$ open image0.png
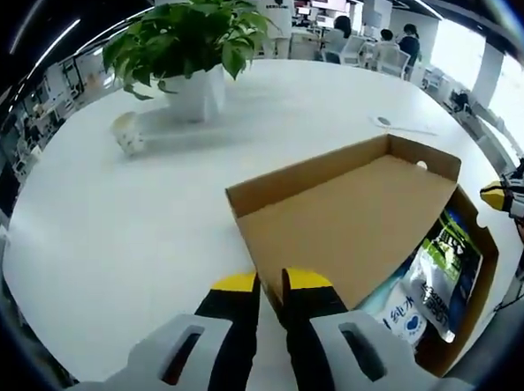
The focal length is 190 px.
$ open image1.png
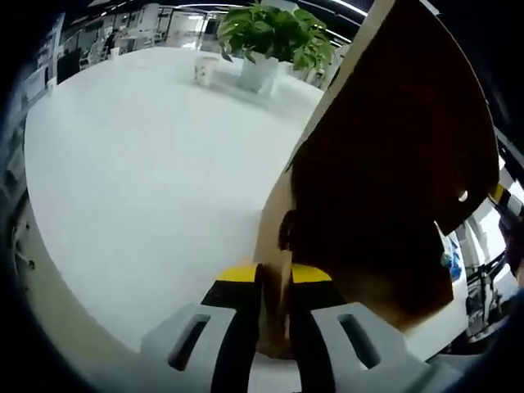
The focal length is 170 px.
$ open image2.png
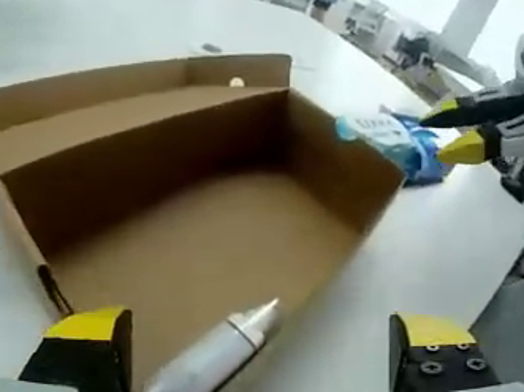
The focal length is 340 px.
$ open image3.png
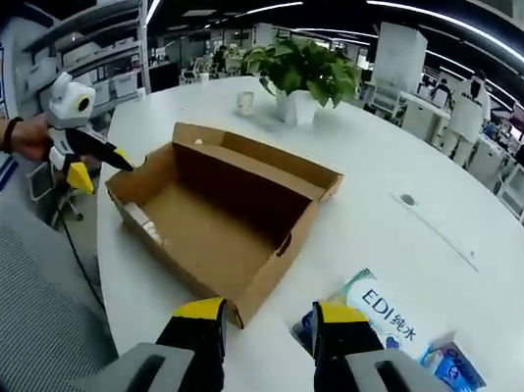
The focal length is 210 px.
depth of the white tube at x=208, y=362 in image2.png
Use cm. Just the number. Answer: 17.5
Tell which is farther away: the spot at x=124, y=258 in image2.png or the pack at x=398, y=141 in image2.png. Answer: pack at x=398, y=141 in image2.png
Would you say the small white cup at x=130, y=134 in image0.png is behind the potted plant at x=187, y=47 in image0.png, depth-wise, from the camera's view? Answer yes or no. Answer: Yes.
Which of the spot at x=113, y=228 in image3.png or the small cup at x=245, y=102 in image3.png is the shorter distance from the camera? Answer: spot at x=113, y=228 in image3.png
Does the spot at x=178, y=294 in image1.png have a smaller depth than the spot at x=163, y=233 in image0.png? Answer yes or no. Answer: Yes.
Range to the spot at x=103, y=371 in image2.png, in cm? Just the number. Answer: 7.1
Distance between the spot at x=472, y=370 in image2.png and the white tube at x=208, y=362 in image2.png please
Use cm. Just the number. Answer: 14.5
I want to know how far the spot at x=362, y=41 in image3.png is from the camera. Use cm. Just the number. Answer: 384.7
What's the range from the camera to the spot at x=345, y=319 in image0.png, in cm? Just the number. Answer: 5.6
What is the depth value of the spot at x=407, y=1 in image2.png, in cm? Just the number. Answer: 444.1
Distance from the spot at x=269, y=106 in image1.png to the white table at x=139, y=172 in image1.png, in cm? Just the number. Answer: 36.5
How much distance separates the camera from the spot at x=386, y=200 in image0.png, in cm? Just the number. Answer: 18.4
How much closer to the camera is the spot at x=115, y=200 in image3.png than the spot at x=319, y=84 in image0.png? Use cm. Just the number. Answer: 27.4
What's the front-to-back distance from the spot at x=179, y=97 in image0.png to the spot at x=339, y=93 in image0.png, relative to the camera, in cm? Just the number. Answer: 15.4
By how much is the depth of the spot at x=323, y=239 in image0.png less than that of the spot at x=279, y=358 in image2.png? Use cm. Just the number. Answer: 6.1
